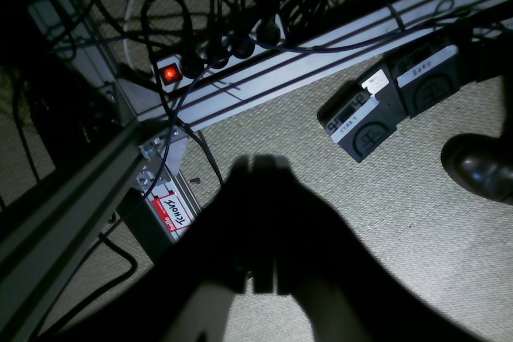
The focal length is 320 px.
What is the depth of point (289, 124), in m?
0.52
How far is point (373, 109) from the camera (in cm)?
50.1
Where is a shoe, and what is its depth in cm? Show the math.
Position in the image: (485, 166)
Opposite edges: (480, 196), (495, 138)
Span in the image = √((495 - 480)² + (196 - 138)²) = 60 px
Real span ≈ 10.0 cm
Distance from the camera = focal length × real span / span in the image = 320 × 10.0 / 60 = 53.3 cm
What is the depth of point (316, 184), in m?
0.58
